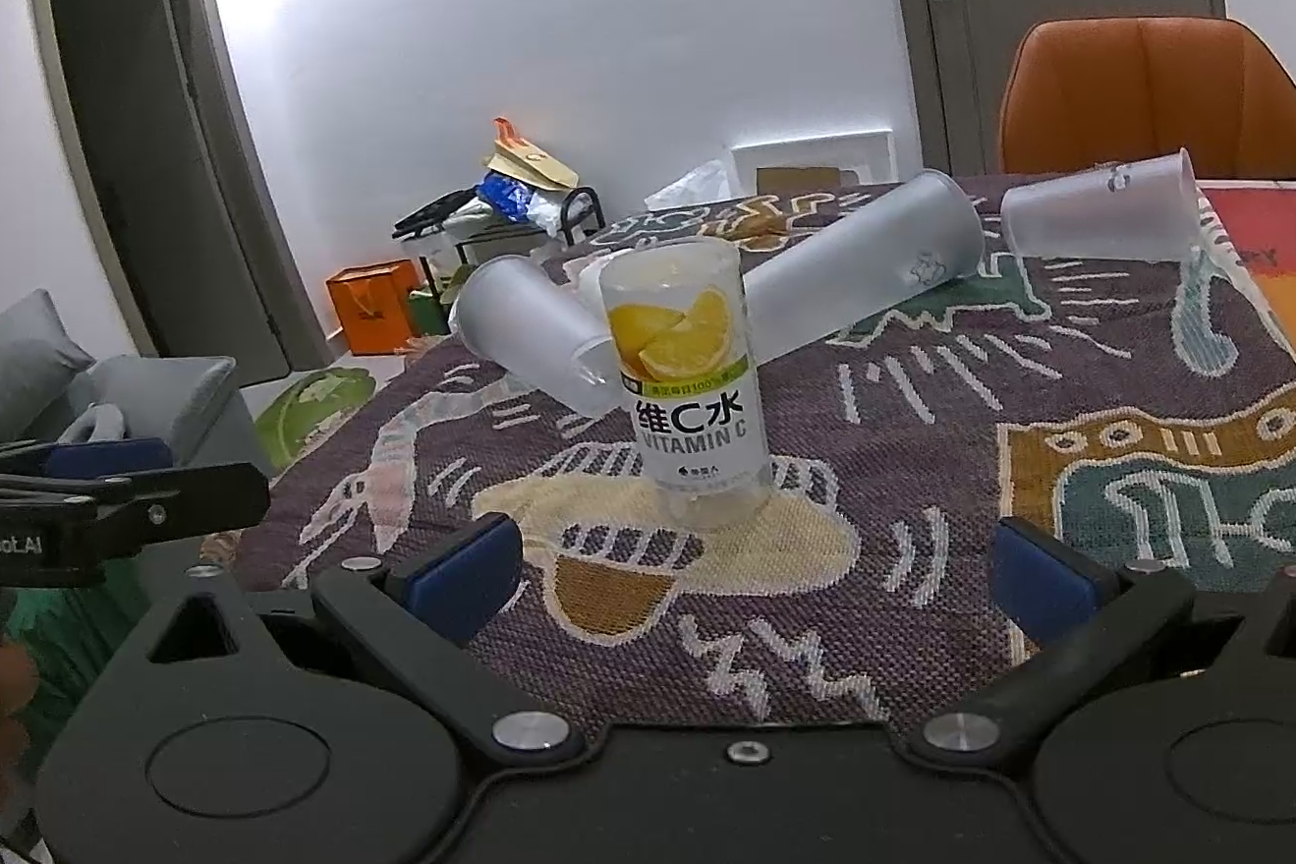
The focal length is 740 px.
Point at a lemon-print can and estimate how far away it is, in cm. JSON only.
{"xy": [675, 301], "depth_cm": 28.7}
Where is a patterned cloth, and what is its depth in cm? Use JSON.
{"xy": [1128, 407], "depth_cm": 34.4}
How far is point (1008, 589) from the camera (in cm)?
11.5
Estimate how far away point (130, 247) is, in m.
2.427
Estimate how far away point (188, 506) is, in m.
0.146
